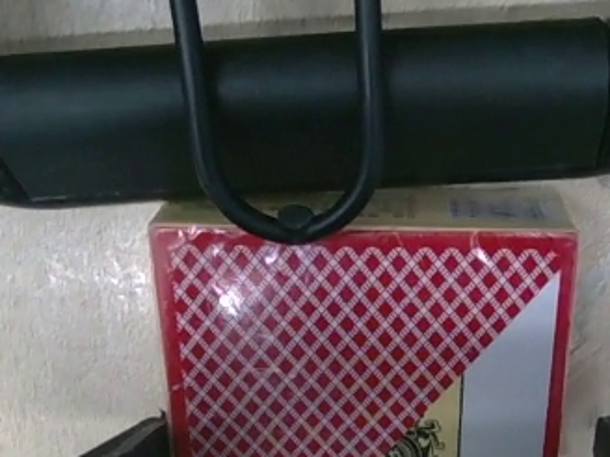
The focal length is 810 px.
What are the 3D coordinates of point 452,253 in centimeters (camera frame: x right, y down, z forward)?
(2.2, 0.4, 12.0)

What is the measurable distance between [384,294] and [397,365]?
0.013 metres

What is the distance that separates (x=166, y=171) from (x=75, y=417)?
0.221 feet

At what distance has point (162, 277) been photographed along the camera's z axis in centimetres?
12.7

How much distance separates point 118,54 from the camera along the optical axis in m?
0.116

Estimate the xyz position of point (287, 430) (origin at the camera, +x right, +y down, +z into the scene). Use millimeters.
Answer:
(-2, 33, 135)

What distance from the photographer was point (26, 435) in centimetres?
16.7

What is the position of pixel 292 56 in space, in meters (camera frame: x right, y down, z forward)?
(-0.001, -0.023, 0.112)

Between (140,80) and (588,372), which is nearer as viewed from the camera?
(140,80)

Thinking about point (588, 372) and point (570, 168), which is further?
point (588, 372)

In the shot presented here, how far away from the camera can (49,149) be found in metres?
0.120

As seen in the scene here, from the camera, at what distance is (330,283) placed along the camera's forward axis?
124mm

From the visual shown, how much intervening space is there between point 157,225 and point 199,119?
21 millimetres

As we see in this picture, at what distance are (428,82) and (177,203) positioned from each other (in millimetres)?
45

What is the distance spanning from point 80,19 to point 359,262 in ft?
0.196

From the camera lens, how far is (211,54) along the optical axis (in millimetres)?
113

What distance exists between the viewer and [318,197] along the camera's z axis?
0.400ft

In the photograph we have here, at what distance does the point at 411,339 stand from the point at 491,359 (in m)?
0.013

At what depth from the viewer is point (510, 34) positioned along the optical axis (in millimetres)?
108

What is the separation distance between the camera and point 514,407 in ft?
0.423
